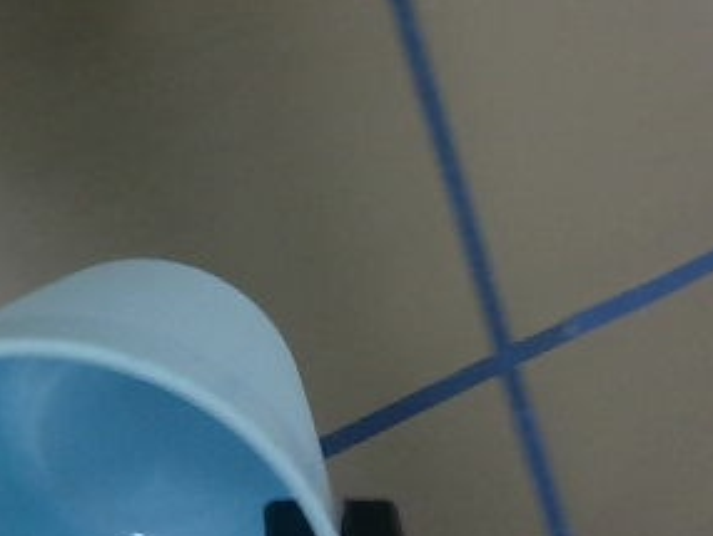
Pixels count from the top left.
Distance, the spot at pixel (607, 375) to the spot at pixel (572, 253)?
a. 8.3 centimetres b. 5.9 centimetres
b. 5.9 centimetres
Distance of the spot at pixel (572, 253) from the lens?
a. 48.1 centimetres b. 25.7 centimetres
a. 48.1 centimetres
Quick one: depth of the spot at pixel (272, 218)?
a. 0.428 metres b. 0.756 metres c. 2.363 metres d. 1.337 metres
a. 0.428 metres
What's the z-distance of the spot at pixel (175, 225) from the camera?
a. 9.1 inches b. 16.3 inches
b. 16.3 inches
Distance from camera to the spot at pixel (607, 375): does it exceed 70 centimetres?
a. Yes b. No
b. No
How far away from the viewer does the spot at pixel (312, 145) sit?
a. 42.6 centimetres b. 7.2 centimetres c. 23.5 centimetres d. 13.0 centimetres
a. 42.6 centimetres
